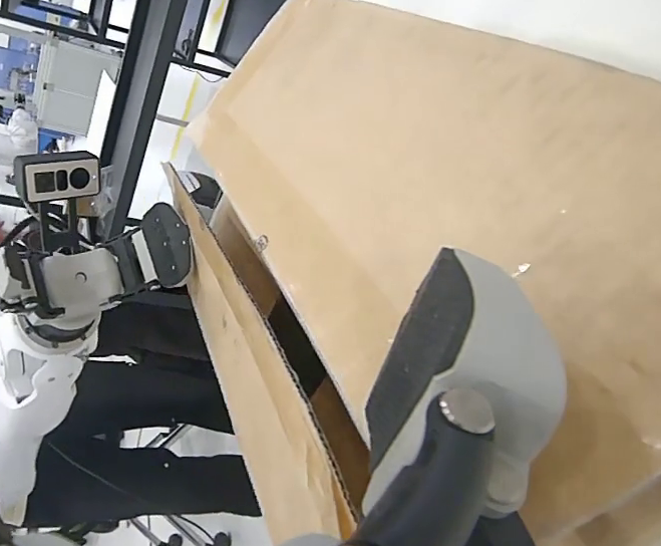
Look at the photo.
The spot at pixel x=206, y=413 to the spot at pixel x=461, y=41, how far in cm? -> 99.9
Which is closest to the camera between the spot at pixel x=600, y=330 and the box at x=230, y=312? -> spot at pixel x=600, y=330
The box at x=230, y=312 and the spot at pixel x=591, y=109: distance in cm? -> 19.9
Roughly how far is the spot at pixel x=522, y=316 from the spot at pixel x=271, y=195 in the actual scene in cm? -> 17.8
Given the spot at pixel x=271, y=195 and the spot at pixel x=461, y=41, return the one farther from the camera. -> spot at pixel x=271, y=195
Tell me how much more distant the spot at pixel x=591, y=109 is than the spot at pixel x=522, y=316. (in cm) -> 6.0
What's the distance to the spot at pixel x=206, y=413 from the camera position in cm? -> 104.9
